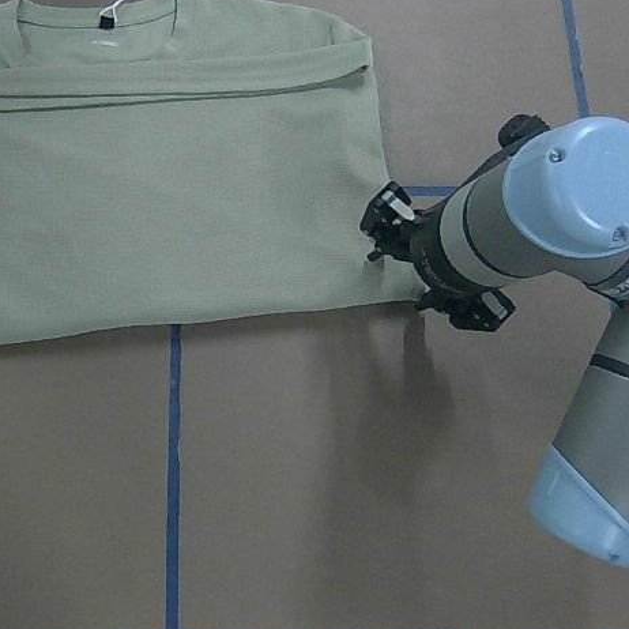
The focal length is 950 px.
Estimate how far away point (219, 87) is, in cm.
93.1
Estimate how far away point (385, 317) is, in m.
0.858
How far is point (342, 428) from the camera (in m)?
0.819
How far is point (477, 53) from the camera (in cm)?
95.7
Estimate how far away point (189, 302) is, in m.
0.832
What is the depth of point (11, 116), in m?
0.917
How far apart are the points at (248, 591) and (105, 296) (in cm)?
27.6
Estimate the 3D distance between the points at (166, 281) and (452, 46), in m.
0.389
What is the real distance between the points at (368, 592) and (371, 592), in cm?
0.2
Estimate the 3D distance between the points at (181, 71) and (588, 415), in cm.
53.1
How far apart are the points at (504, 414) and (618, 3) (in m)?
0.465
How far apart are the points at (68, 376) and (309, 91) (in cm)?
36.1
